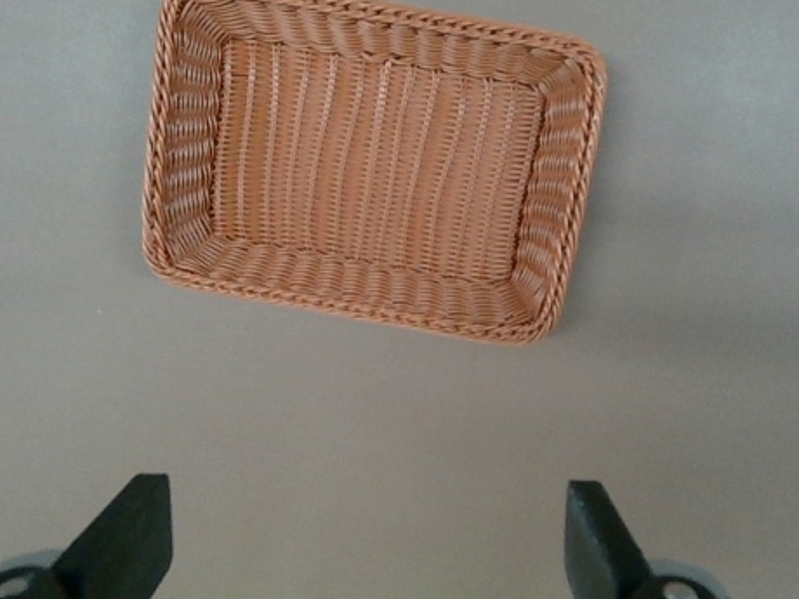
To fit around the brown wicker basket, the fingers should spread 24 cm.
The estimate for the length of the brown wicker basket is 34 cm.
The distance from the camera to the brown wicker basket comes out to 58 cm.
